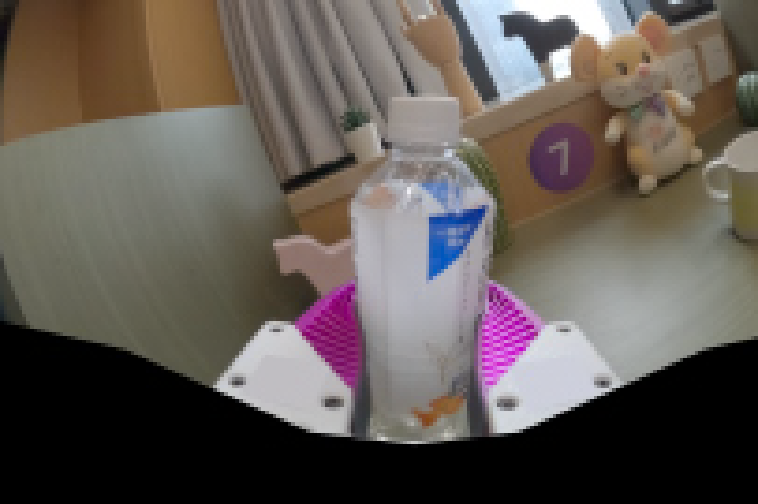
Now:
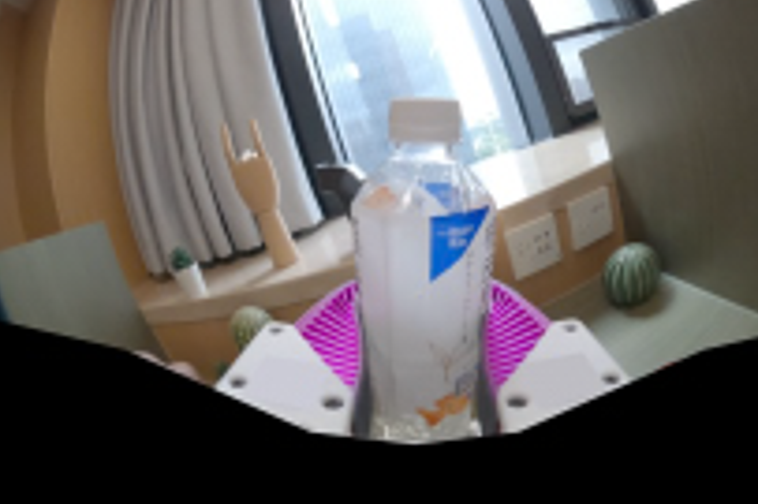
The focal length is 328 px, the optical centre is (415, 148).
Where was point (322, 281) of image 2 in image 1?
[525, 105]
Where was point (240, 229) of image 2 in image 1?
hidden
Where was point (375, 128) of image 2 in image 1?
hidden
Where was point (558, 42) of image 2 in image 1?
out of view
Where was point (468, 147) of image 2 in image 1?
hidden
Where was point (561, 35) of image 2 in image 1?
out of view
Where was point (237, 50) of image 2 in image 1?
out of view
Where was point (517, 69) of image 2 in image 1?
out of view
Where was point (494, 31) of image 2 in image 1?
out of view
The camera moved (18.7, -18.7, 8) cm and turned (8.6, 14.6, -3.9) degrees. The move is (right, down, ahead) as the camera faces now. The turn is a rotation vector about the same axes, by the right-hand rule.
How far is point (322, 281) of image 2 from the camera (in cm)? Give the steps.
Same point in image 1: (525, 105)
Lens distortion: too large to triangulate
Estimated depth ≈ 45.6 cm
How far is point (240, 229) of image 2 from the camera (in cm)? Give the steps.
Same point in image 1: hidden, so can't triangulate
Estimated depth ≈ 70.8 cm
